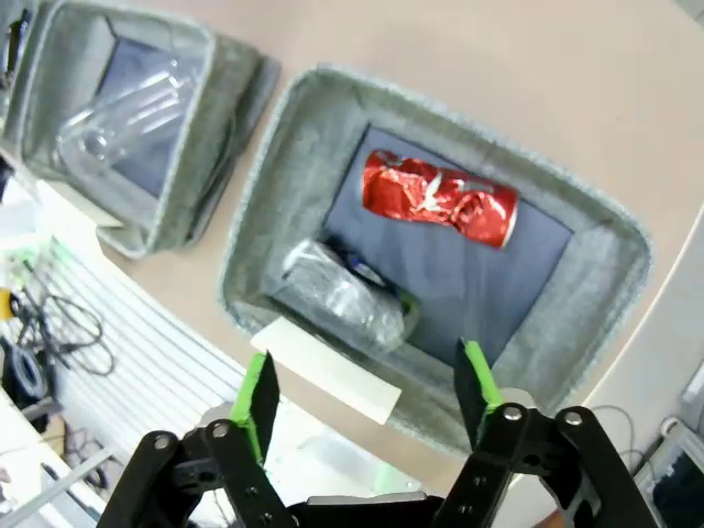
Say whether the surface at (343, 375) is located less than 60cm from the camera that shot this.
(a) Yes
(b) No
(a) Yes
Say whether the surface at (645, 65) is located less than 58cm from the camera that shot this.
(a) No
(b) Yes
(b) Yes
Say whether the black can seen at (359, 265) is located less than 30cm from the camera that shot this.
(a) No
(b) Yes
(a) No
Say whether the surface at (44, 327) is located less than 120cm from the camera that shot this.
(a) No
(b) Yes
(b) Yes
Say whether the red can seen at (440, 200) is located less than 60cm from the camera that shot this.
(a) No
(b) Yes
(b) Yes
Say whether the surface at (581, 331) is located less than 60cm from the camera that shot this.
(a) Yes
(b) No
(a) Yes
